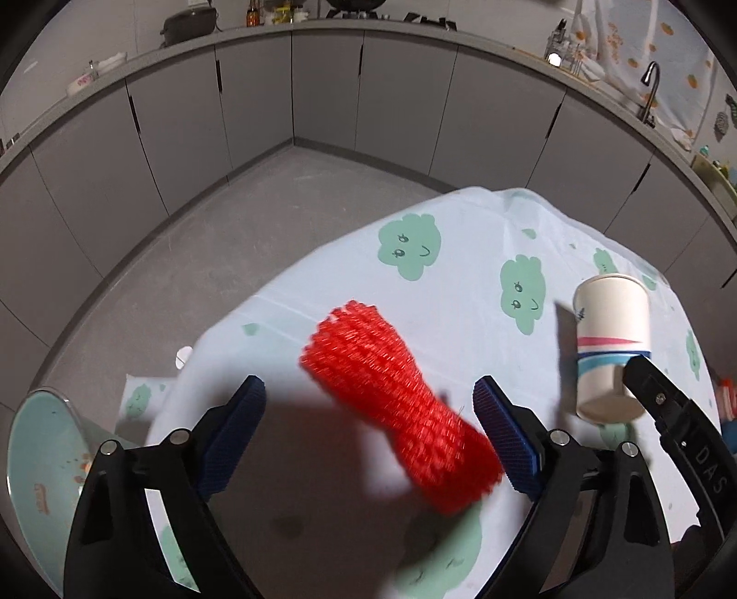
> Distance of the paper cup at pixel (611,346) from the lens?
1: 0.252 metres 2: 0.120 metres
2
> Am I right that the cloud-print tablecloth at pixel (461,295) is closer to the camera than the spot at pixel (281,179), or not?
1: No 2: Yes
2
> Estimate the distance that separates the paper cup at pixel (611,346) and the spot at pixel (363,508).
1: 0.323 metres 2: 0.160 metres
2
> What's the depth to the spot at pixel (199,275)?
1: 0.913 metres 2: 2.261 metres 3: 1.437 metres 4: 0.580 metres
1
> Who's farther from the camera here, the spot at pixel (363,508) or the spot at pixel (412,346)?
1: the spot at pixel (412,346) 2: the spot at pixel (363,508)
1
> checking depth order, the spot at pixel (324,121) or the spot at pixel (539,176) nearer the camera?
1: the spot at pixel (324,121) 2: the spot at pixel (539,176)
2
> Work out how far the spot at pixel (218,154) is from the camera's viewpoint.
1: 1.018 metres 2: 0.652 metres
1
